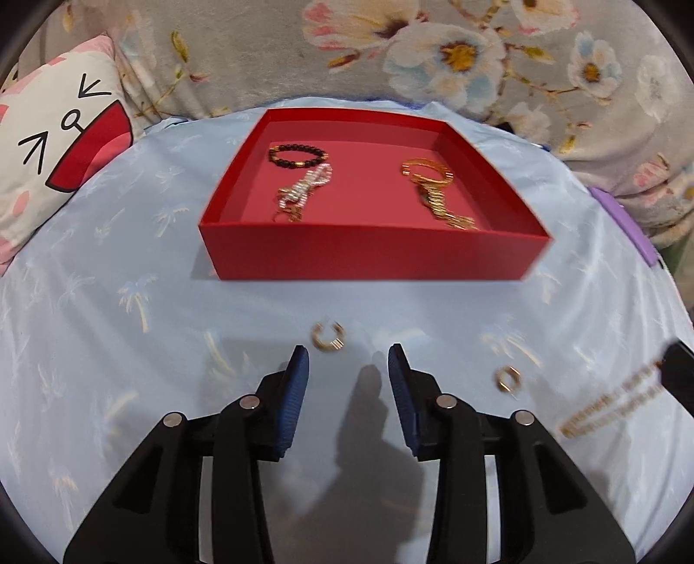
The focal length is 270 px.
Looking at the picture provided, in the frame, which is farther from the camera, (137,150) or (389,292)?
(137,150)

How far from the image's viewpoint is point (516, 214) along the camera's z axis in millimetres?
195

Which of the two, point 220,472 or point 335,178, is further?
point 335,178

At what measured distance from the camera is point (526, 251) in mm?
164

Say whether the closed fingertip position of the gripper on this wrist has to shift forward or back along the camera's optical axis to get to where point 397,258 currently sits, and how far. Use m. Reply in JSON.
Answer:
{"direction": "forward", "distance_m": 0.030}

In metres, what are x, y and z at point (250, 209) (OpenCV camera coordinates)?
(-0.084, -0.062, 0.215)

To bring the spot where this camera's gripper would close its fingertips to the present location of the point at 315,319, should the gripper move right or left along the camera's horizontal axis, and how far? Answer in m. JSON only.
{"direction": "left", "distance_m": 0.019}

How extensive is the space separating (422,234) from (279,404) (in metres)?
0.115

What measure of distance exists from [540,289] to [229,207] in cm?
26.3

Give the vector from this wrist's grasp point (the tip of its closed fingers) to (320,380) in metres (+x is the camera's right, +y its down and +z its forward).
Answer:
(-0.014, 0.017, 0.001)

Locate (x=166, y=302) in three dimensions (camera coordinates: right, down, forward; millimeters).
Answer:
(-122, 14, 149)

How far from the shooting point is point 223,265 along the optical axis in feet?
0.502

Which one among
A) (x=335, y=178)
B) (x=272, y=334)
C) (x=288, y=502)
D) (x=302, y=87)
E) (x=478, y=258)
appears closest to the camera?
(x=288, y=502)

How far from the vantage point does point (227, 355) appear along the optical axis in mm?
133

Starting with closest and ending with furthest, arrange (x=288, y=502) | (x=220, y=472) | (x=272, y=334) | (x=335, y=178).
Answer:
1. (x=220, y=472)
2. (x=288, y=502)
3. (x=272, y=334)
4. (x=335, y=178)

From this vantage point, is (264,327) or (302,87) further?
(302,87)

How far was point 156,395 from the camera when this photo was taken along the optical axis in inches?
4.32

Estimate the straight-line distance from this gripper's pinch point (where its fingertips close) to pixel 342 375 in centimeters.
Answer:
1.5

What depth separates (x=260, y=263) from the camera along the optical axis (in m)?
0.155

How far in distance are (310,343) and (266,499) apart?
0.290 feet

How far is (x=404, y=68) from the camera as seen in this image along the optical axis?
1.114 ft

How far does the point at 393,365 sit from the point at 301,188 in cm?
16.9

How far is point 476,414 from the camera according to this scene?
0.067m

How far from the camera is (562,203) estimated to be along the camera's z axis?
0.995 feet

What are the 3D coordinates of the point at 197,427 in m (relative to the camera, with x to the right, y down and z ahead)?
(-0.048, 0.047, 0.066)

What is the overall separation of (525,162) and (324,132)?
318 millimetres

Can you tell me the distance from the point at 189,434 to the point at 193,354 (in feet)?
0.257
